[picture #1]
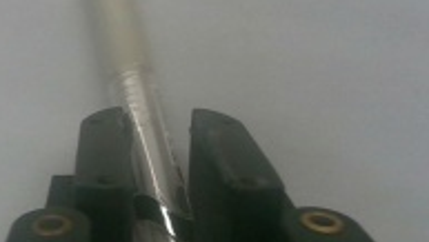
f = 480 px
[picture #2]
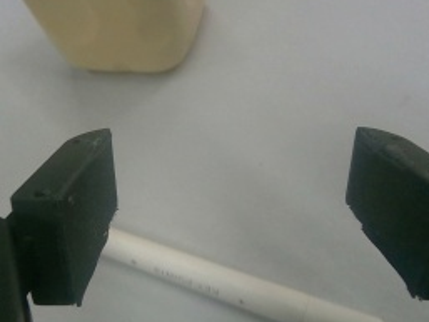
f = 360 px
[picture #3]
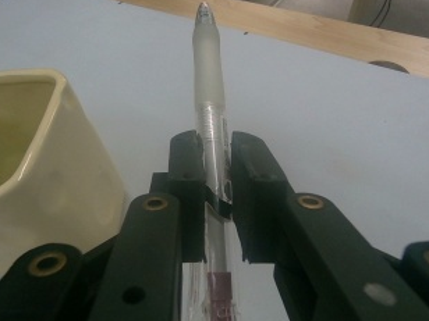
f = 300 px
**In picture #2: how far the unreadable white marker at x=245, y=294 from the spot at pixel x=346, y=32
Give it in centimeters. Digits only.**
16.0

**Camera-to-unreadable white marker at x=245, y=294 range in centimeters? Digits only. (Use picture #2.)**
14.2

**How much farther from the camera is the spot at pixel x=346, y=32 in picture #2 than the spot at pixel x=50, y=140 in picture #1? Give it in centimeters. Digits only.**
10.2

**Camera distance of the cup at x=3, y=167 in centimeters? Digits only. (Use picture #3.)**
19.5

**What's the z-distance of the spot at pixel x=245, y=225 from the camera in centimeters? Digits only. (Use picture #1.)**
7.8

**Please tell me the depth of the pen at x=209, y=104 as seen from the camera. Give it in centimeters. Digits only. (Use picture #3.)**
9.8

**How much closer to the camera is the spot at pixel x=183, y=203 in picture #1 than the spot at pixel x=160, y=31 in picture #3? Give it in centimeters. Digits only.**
27.2

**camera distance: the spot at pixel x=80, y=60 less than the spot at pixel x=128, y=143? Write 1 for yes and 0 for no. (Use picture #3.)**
0

